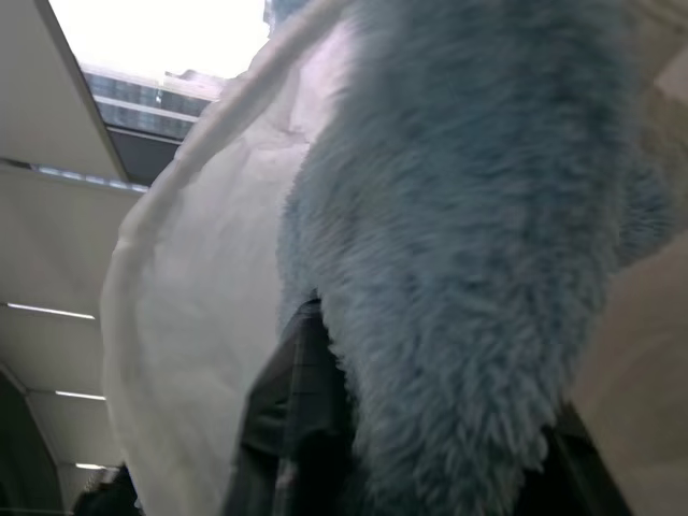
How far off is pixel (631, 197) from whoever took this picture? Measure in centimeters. 7.3
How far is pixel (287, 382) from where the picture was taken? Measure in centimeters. 6.0
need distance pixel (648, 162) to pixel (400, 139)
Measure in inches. 1.7
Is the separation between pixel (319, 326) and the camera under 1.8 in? nope
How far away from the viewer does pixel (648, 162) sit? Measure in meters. 0.070
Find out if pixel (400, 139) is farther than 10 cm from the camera nope
